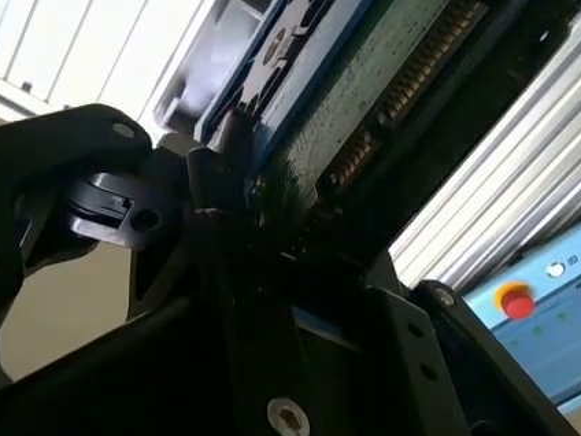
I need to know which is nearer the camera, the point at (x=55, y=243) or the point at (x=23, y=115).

the point at (x=55, y=243)

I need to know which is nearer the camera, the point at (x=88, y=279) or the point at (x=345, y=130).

the point at (x=345, y=130)

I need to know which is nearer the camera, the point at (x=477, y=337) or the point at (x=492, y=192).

the point at (x=477, y=337)

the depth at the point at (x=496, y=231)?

roughly 566 millimetres

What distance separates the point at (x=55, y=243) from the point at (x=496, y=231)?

roughly 528 millimetres

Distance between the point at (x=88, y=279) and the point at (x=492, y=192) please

roughly 1360 millimetres

